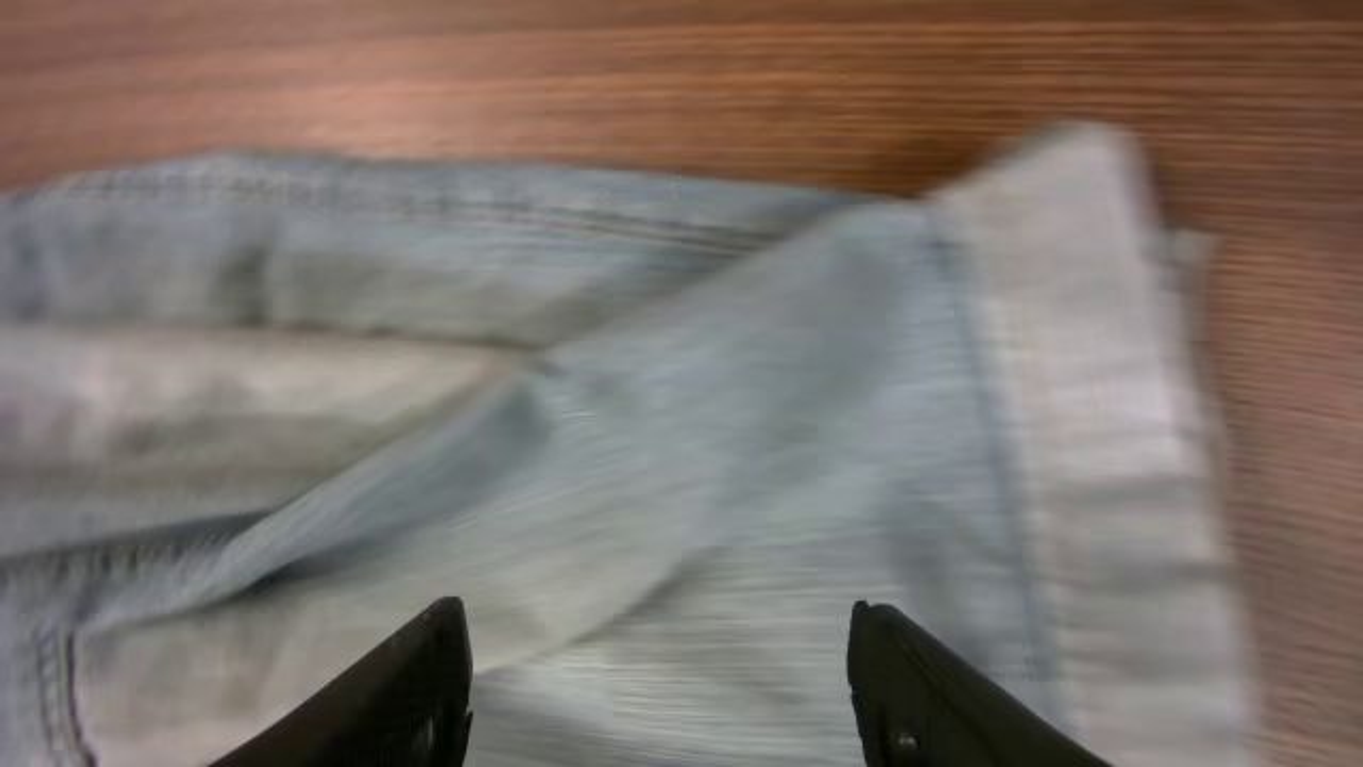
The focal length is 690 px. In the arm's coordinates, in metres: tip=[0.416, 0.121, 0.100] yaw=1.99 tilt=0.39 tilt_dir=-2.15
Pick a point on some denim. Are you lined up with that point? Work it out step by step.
Denim: pixel (703, 427)
Where the gripper would land: (755, 467)
Error right in the picture ≈ -0.015 m
Error up in the picture ≈ 0.011 m
Picture right, in the arm's axes = (cos(yaw), sin(yaw)) = (cos(1.99), sin(1.99)) = (-0.407, 0.913)
Picture up, in the arm's axes = (-sin(yaw), cos(yaw)) = (-0.913, -0.407)
Move = error right × picture right + error up × picture up = -0.015 × (-0.407, 0.913) + 0.011 × (-0.913, -0.407) = (-0.004, -0.018) m
Goal = tip + move = (0.416, 0.121) + (-0.004, -0.018) = (0.412, 0.103) m
Length of the move = √((-0.004)² + (-0.018)²) = 0.018 m
Lined up (within 0.02 m)? 0.018 < 0.02, so yes
